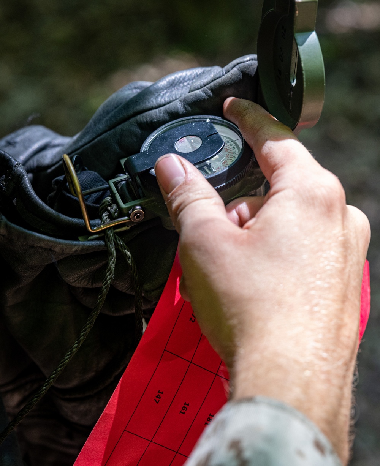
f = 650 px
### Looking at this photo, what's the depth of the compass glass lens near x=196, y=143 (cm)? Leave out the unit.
33.5

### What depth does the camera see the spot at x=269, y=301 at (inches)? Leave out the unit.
10.4

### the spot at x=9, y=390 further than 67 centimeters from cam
No

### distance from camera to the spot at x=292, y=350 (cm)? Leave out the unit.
25.4

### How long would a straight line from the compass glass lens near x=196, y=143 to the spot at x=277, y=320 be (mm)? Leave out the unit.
114

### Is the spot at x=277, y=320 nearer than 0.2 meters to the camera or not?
No

